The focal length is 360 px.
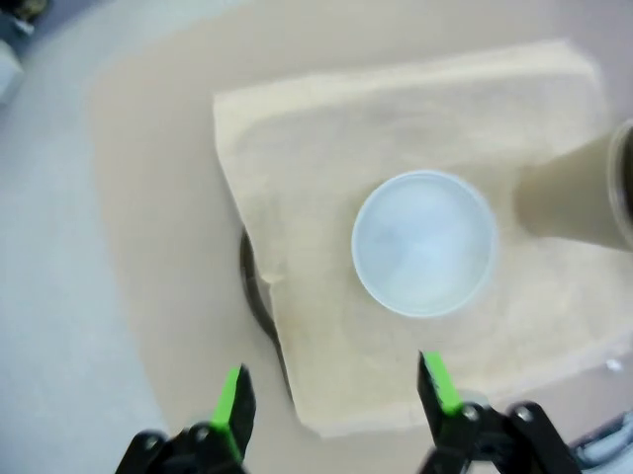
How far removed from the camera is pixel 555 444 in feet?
0.23

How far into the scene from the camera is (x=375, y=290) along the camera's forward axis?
300 millimetres

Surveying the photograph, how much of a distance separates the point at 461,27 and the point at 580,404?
496mm

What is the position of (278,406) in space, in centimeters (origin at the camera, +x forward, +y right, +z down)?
(33.9, -3.3, 16.5)

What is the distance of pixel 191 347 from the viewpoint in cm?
32.8

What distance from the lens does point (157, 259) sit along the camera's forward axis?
1.057 ft

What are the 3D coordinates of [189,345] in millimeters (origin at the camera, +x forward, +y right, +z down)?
(328, -119, 98)

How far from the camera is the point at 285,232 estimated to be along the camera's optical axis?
0.32m

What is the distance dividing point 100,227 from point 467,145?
1.215 feet

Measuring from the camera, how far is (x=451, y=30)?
31.7 cm

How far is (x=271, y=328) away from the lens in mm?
329

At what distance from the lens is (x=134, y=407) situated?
0.34 m

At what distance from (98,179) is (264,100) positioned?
18.5 cm

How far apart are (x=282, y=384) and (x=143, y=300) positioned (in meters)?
0.16
